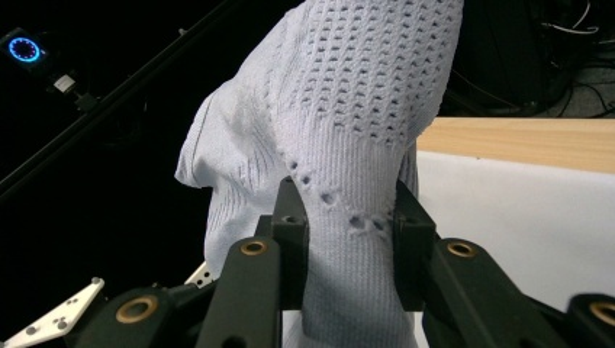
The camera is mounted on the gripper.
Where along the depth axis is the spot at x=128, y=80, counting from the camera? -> 88.8cm
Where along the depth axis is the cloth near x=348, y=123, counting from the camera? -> 8.2cm
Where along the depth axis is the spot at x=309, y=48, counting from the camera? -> 8.5cm
